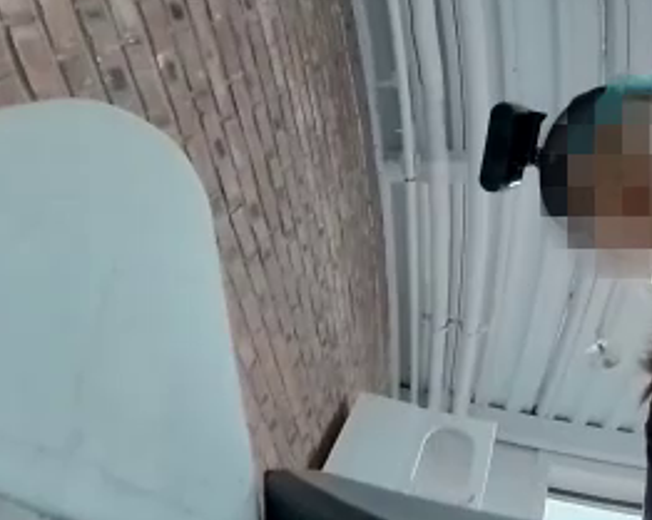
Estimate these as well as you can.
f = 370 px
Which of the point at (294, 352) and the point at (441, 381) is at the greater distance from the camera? The point at (441, 381)
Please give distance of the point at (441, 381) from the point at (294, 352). Roughly 1.41 meters
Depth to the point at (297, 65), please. Roughly 0.98 meters
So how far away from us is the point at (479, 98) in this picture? Roughly 1.34 meters
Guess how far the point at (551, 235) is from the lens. Roughly 1.89 meters
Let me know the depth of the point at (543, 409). Roughly 2.47 meters
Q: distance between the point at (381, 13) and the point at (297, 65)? Roughly 0.67 meters
